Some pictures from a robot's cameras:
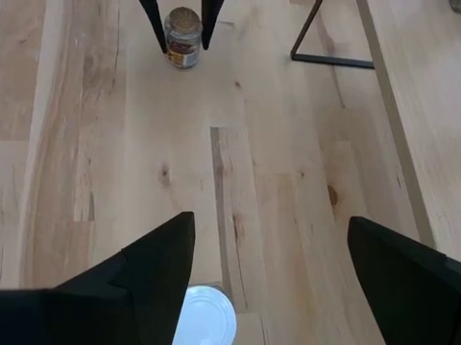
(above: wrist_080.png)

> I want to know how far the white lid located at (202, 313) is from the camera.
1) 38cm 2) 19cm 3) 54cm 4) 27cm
2
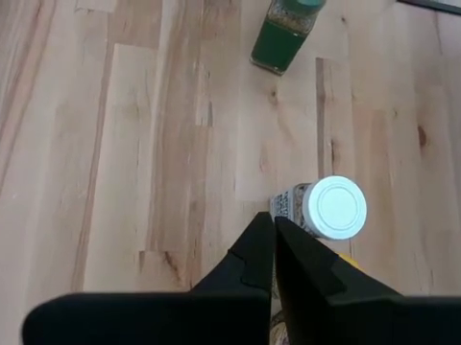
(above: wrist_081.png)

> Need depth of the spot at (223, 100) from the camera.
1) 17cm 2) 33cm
2
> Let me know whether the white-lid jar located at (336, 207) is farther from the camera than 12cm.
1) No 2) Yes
2
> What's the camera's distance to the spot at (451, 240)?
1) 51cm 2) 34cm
2
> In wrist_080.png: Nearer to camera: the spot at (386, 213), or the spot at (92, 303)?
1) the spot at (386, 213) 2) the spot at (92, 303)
2
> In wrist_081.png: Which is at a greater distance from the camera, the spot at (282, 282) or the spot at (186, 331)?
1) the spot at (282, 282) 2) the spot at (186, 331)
1
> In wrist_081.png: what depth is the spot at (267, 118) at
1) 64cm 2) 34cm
2
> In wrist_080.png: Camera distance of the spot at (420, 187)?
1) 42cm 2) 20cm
2
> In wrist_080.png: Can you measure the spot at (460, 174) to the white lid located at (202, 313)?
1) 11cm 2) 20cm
2
